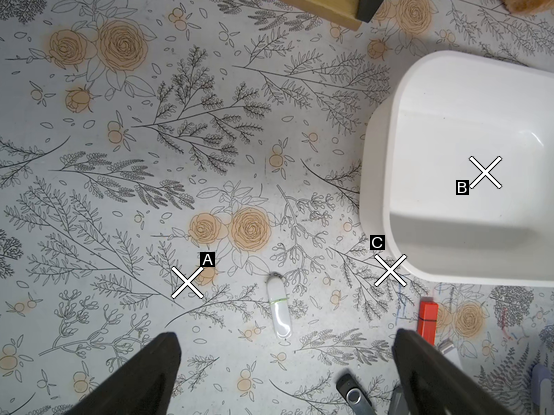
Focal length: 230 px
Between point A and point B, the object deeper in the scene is point B.
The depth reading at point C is 24.3 centimetres.
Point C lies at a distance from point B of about 14.6 centimetres.
